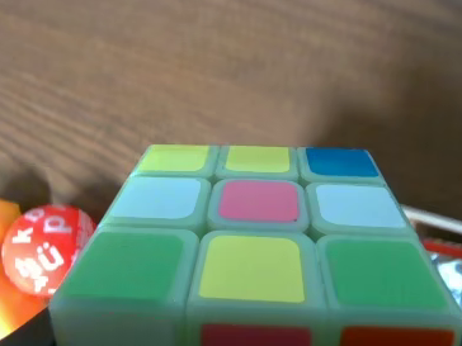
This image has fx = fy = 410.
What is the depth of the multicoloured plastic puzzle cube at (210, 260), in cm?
6.7
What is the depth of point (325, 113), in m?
0.284
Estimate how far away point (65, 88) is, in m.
0.350
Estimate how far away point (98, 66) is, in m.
0.343
